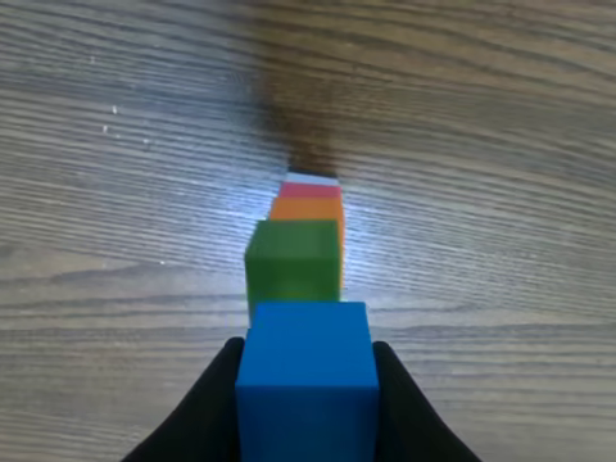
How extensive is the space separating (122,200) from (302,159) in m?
0.096

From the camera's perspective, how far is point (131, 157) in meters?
0.209

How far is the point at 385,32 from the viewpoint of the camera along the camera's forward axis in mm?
186

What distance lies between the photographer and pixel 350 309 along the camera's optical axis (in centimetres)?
9.1

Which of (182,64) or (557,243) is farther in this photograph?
(557,243)

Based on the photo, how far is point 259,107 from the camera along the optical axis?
0.199 meters

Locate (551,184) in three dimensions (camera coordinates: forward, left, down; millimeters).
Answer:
(208, -120, -23)

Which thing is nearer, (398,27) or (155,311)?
(398,27)

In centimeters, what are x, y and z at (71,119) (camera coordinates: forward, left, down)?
(20.3, 11.5, -5.4)

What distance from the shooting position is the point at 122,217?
0.721 feet

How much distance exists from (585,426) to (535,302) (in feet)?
0.336

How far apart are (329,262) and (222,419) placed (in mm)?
55

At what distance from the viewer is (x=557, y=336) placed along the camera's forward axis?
0.787 ft

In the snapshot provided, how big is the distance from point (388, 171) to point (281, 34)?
3.16 inches

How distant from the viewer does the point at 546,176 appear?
207 millimetres

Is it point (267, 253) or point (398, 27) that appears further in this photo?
point (398, 27)

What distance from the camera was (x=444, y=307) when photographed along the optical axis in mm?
234

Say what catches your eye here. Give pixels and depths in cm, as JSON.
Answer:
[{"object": "orange cube", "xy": [309, 207], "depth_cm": 15.1}, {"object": "matte green cube", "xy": [295, 262], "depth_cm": 11.4}]
